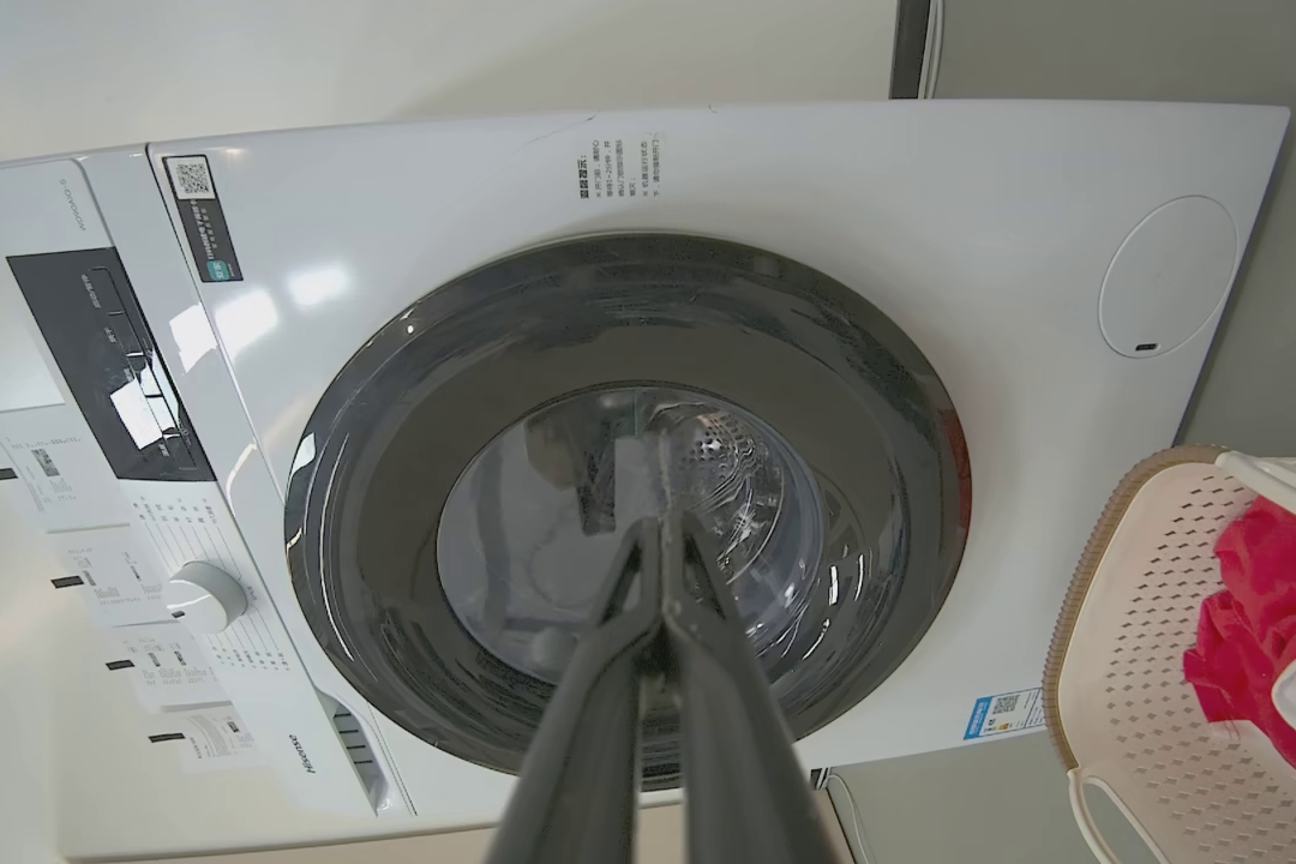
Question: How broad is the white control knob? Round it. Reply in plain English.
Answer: The breadth of the white control knob is about 2 inches.

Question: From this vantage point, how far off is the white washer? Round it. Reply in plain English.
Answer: The range from the camera to the white washer is 16 inches.

